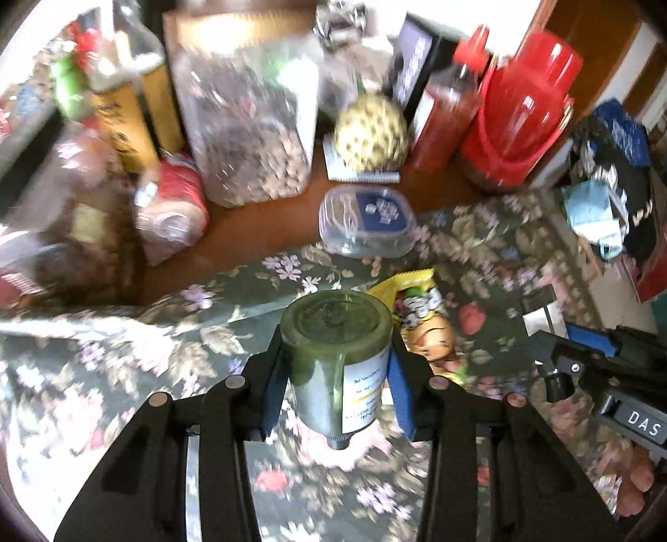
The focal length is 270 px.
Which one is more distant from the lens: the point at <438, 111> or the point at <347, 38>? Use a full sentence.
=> In this photo, of the point at <438, 111> and the point at <347, 38>, the more distant one is the point at <347, 38>.
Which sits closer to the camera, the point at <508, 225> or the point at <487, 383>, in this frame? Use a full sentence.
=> Of the point at <487, 383> and the point at <508, 225>, the one nearer the lens is the point at <487, 383>.
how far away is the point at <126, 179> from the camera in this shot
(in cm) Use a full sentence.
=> The point at <126, 179> is at a depth of 16.7 cm.
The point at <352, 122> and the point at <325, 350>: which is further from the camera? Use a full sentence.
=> Between the point at <325, 350> and the point at <352, 122>, the one that lies farther from the camera is the point at <352, 122>.
